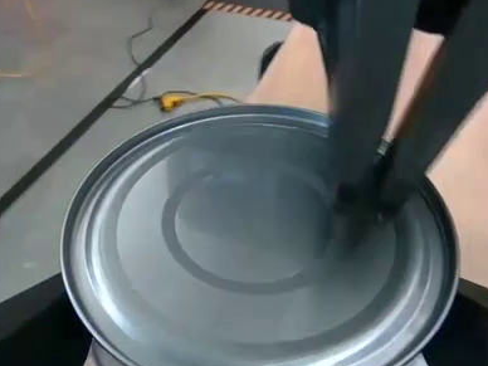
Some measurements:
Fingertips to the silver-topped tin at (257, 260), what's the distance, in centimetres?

~2.5 centimetres

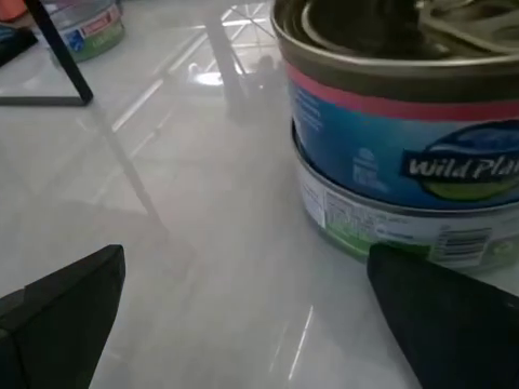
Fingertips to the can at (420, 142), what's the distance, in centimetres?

~5.7 centimetres

